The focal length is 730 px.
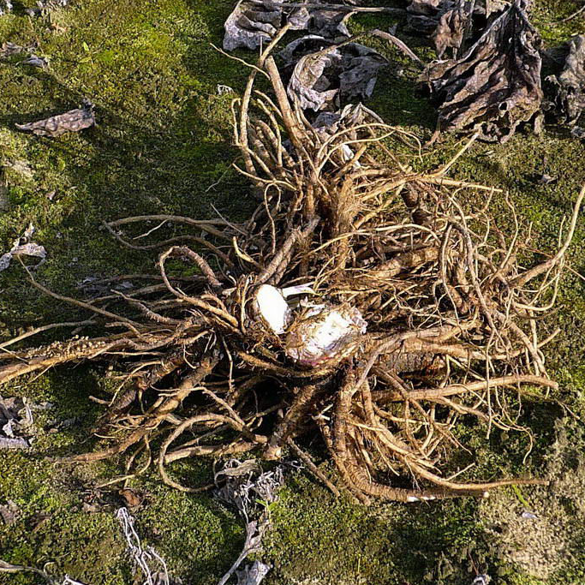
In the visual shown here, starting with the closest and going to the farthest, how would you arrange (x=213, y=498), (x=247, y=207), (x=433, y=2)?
(x=213, y=498)
(x=247, y=207)
(x=433, y=2)

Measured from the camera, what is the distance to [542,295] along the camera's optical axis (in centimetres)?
278

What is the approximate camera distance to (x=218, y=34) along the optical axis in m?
3.97

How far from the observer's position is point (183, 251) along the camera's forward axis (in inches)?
96.6

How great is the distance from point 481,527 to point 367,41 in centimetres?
267

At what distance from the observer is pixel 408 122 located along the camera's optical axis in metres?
3.43

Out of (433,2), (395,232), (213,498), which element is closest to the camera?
(213,498)

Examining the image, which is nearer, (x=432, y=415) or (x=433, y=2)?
(x=432, y=415)

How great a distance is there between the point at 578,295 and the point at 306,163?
1156 mm

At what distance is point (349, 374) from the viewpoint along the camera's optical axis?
2.11 metres

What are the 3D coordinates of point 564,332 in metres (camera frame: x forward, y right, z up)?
(2.67, 0.99, -0.15)

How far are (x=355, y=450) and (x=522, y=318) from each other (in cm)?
82

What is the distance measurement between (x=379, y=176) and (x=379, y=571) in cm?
140

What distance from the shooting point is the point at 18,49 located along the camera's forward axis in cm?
384

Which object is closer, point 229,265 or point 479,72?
point 229,265

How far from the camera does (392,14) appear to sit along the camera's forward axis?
4.05m

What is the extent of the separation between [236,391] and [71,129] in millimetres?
1770

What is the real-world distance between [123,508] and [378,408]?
815 millimetres

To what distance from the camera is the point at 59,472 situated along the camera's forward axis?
2.29 metres

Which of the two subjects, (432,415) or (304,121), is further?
(304,121)

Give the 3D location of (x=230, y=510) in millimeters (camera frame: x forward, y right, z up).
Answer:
(2191, -186, -654)

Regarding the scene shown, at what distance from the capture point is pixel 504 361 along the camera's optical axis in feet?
8.12

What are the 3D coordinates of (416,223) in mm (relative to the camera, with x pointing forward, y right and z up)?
(2621, 448, 251)
